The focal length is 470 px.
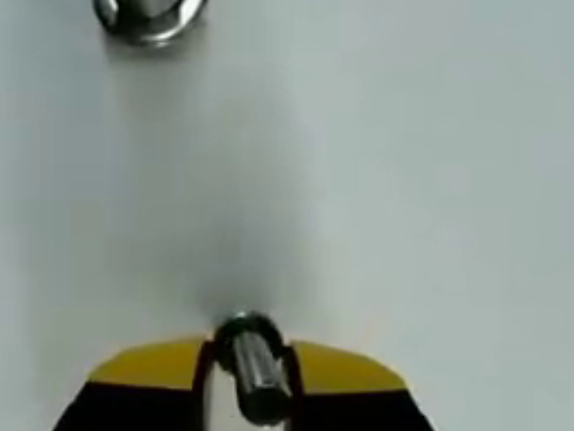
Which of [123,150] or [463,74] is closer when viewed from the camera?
[123,150]

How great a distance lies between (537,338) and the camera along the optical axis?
0.15 metres

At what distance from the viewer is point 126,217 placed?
13.6cm

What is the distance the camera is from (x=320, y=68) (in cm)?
15.0

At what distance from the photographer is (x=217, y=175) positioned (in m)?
0.14

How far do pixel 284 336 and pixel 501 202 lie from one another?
87 mm

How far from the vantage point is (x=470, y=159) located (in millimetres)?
156

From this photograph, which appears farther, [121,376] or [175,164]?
[175,164]

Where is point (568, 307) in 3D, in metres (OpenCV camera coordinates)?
(0.109, 0.039, 0.159)

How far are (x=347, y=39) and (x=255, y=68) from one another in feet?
0.11

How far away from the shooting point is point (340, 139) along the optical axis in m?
0.15

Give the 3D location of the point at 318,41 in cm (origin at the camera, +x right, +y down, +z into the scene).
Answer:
(1.1, -5.8, 15.1)

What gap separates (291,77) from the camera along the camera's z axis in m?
0.15

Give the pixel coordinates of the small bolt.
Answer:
(255, 380)

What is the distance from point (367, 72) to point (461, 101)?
1.44 inches

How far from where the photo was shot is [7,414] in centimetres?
12.4

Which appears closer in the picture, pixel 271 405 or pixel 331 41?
pixel 271 405

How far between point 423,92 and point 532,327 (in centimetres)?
9.5
